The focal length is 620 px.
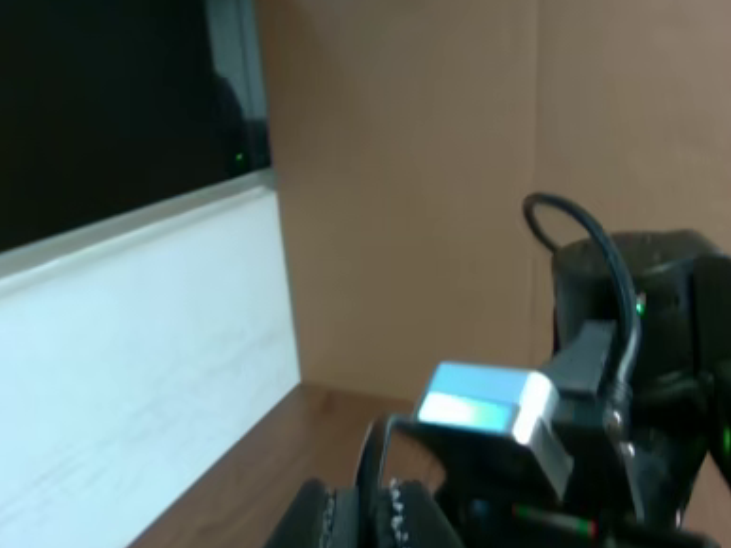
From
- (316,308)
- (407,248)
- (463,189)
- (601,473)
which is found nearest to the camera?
(601,473)

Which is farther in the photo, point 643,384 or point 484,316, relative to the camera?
point 484,316

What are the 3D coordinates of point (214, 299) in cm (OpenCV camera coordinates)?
(-21.8, 3.8, 88.7)

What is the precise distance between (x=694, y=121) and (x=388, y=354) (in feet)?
1.843

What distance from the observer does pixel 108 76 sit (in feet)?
2.568

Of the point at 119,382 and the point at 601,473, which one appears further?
the point at 119,382

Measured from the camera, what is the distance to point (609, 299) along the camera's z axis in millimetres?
236

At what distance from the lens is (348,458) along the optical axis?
35.50 inches

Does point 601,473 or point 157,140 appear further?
point 157,140

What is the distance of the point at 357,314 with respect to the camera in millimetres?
1035

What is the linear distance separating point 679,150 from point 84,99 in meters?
0.735

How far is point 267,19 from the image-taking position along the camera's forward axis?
0.934 m

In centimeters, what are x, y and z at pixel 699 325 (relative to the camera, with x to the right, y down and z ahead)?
(13.0, 2.0, 23.7)

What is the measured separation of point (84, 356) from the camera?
26.40 inches

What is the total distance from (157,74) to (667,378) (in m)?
0.809

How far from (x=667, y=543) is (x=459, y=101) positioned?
0.738 meters

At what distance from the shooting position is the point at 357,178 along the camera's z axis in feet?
3.133

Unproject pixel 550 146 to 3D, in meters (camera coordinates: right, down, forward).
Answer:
(0.247, -0.169, 0.826)

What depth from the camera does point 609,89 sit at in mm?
777

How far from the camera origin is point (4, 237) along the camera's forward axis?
0.664 m

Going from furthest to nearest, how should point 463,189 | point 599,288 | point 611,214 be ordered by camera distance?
1. point 463,189
2. point 611,214
3. point 599,288

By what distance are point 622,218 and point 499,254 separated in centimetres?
17.4

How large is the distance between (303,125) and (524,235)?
14.86 inches
